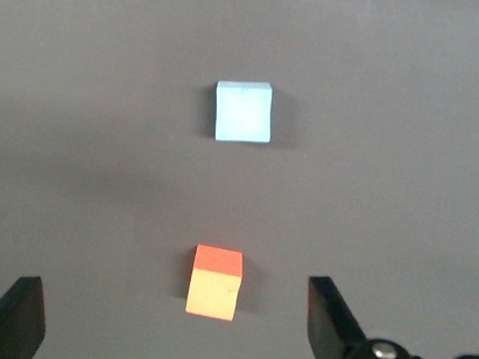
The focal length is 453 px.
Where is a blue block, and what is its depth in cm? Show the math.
Position in the image: (241, 111)
Opposite edges: (216, 111), (271, 113)
Size in the image = √((271 − 216)² + (113 − 111)²) = 55 px
Real size ≈ 6.0 cm
Depth = focal length × real size ÷ size in the image = 453 × 6.0 ÷ 55 = 49.4 cm
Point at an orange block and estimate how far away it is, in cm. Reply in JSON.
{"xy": [214, 282], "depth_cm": 54.7}
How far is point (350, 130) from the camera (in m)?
0.550
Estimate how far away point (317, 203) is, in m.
0.575
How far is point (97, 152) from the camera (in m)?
0.585
